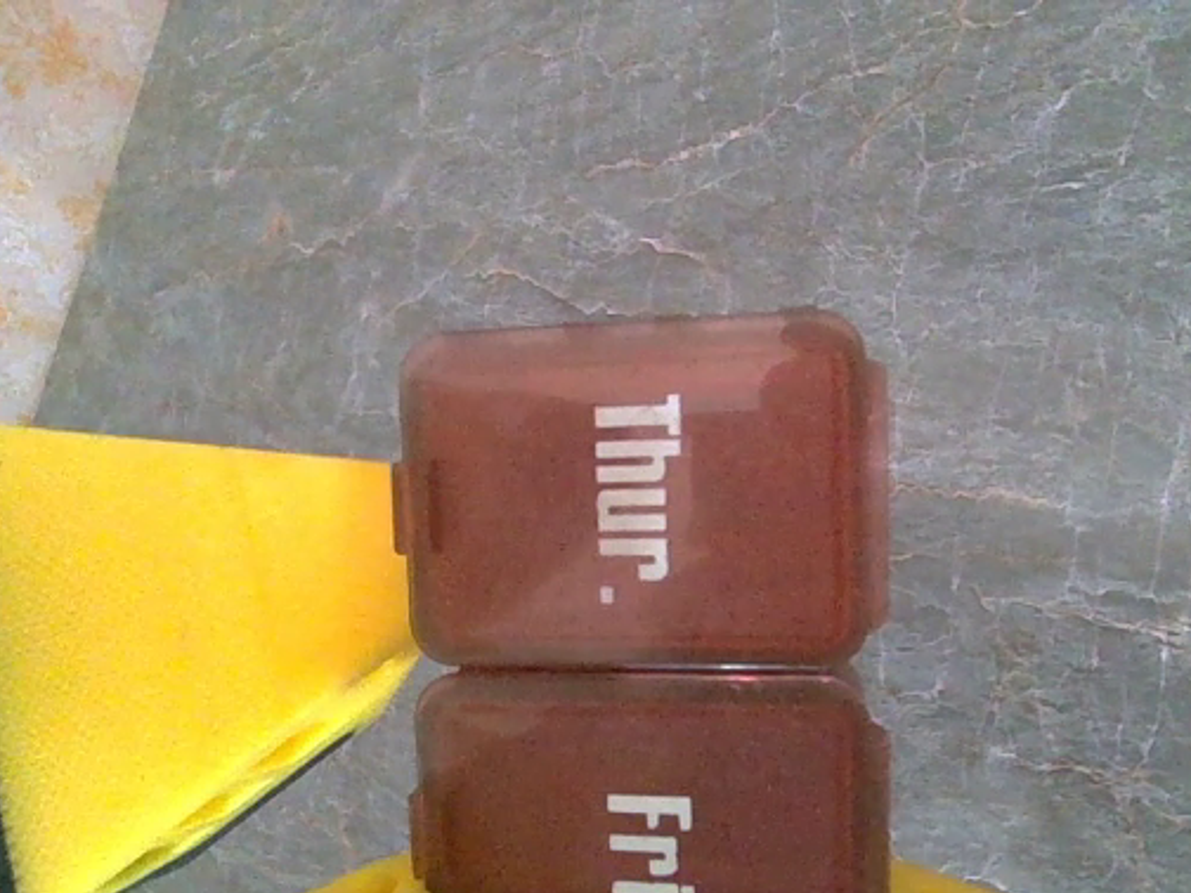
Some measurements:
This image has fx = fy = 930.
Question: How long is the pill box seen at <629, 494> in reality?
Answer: 4.1cm

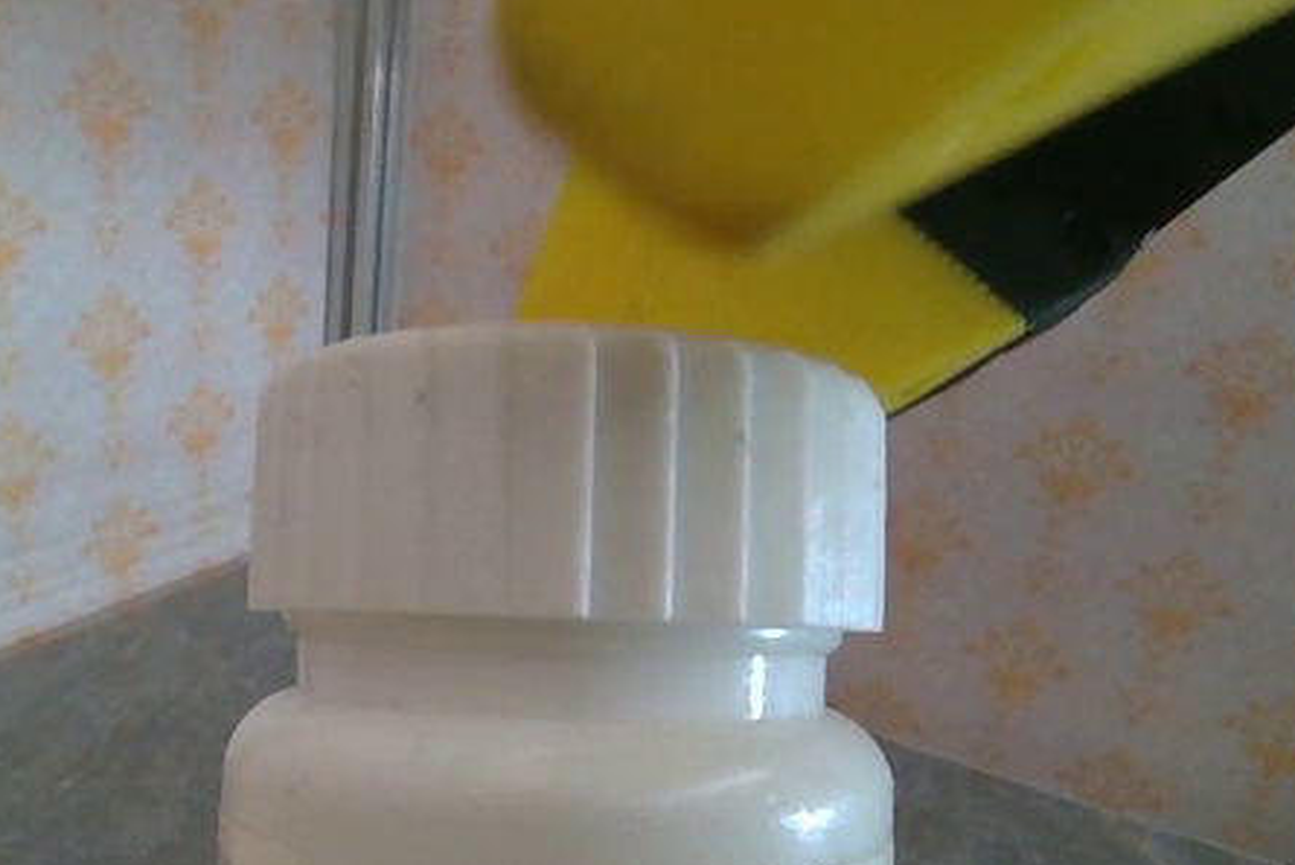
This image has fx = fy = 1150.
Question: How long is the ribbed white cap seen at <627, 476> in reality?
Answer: 3.7cm

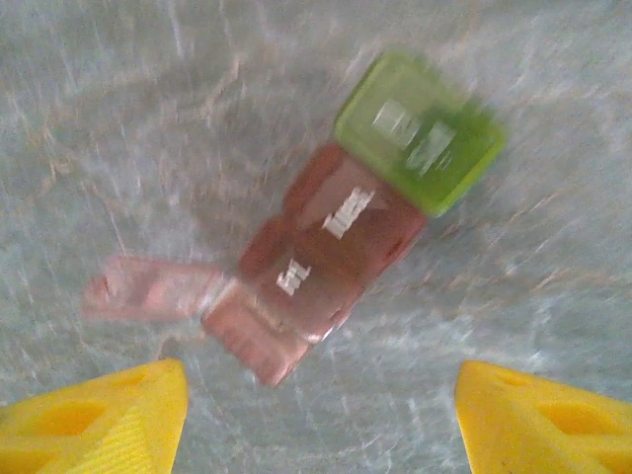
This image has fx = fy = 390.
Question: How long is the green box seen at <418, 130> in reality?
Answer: 4.1cm

